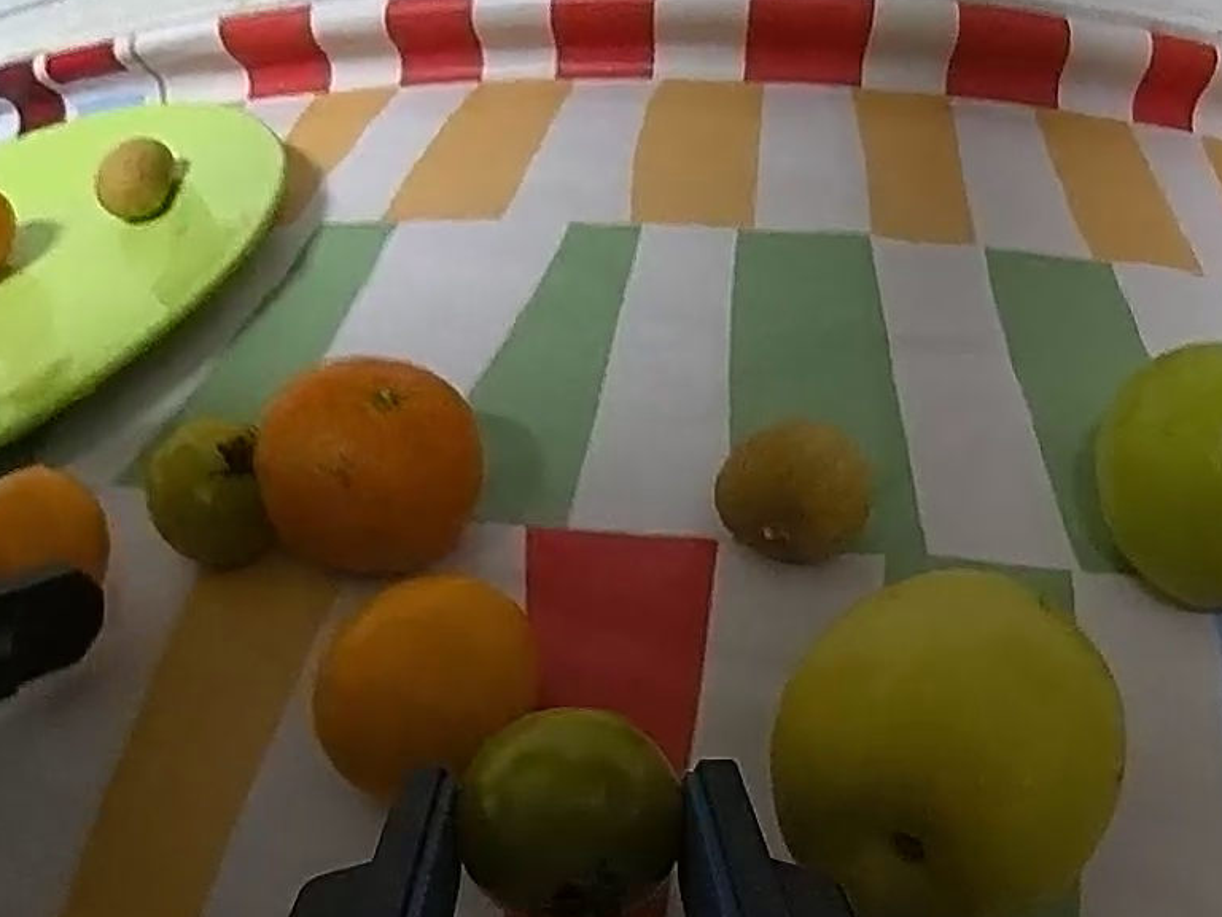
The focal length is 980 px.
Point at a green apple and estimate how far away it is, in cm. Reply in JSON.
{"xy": [1219, 476], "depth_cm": 13.9}
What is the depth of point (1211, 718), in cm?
14.6
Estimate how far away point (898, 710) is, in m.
0.111
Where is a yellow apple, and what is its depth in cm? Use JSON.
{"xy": [949, 747], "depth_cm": 10.6}
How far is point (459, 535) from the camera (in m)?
0.180
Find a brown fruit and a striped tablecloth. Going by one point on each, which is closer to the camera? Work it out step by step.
Brown fruit: pixel (790, 487), depth: about 16.8 cm
Striped tablecloth: pixel (874, 198), depth: about 26.8 cm
Depths: 16.8 < 26.8
Closer: brown fruit
